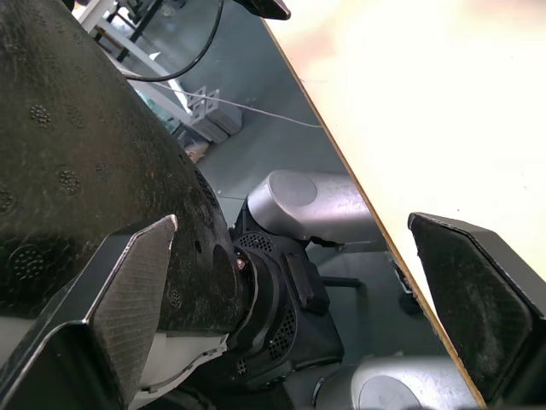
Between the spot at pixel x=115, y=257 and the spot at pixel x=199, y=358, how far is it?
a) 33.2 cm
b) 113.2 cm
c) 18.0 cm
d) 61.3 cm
c) 18.0 cm
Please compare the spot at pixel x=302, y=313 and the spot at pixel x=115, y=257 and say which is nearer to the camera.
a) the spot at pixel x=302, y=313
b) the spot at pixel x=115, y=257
b) the spot at pixel x=115, y=257
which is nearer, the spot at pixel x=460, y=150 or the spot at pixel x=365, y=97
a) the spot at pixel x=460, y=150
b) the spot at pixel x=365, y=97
a) the spot at pixel x=460, y=150
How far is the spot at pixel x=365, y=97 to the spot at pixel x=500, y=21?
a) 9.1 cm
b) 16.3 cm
a) 9.1 cm
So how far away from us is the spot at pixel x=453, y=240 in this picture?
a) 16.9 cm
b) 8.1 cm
b) 8.1 cm
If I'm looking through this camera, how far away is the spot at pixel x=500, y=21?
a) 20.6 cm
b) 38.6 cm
a) 20.6 cm
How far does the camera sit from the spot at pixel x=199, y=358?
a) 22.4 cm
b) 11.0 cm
a) 22.4 cm
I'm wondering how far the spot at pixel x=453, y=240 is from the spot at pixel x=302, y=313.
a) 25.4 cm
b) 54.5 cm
a) 25.4 cm
